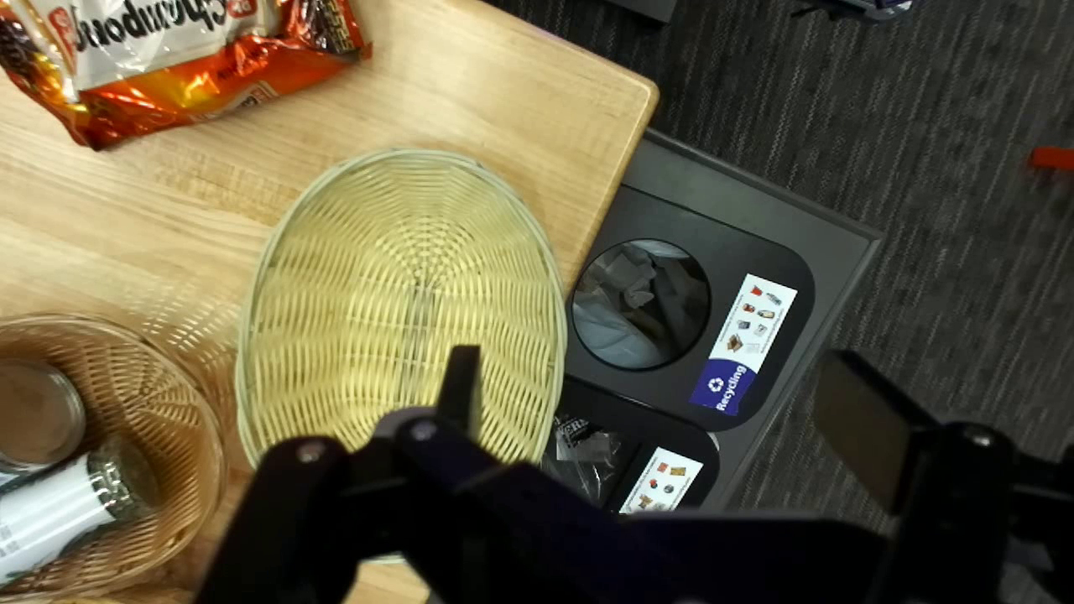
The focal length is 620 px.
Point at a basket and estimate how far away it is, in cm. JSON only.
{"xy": [408, 271], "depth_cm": 35.2}
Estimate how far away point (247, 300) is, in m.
0.31
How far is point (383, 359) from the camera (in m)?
0.37
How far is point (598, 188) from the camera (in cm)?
34.9
